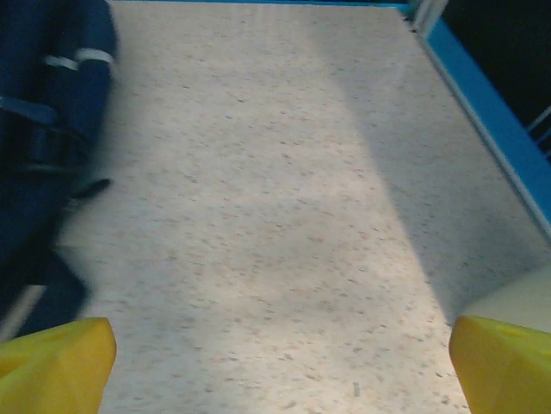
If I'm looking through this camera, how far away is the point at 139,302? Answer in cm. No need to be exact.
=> Around 22 cm.
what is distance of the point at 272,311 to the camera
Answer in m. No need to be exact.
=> Around 0.23 m.
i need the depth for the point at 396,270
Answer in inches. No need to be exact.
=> Around 10 in.
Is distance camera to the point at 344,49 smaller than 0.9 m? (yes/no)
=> Yes.
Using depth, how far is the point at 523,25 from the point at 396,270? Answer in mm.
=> Around 328 mm.
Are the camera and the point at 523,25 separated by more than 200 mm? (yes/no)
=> Yes.
